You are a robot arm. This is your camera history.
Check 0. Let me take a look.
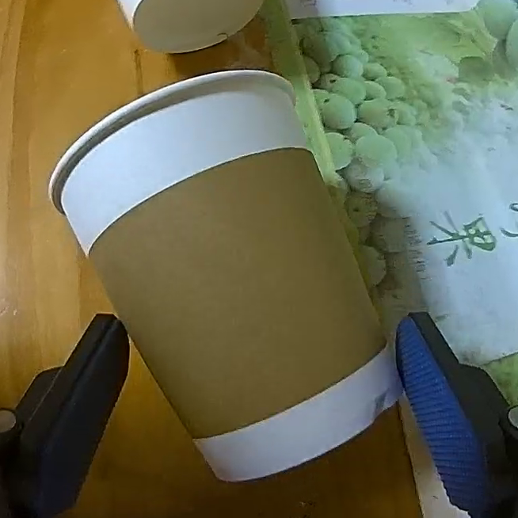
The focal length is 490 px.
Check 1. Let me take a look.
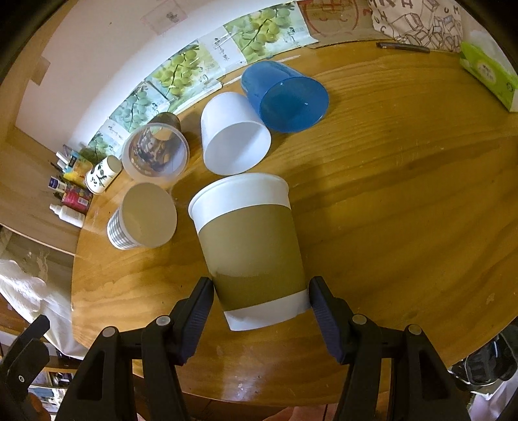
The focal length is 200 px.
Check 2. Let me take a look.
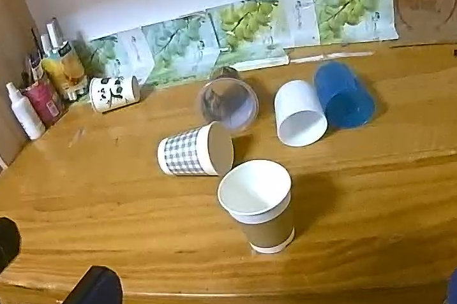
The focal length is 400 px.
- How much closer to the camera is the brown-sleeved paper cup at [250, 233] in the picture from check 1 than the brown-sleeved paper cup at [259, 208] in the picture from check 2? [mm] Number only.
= 265
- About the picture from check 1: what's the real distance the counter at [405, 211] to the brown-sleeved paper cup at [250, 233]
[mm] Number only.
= 118
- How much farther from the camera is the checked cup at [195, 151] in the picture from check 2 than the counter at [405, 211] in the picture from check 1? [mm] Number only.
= 358
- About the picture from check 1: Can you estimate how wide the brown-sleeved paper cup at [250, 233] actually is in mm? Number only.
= 56
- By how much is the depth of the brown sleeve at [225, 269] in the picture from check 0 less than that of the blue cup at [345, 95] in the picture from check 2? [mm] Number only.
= 418
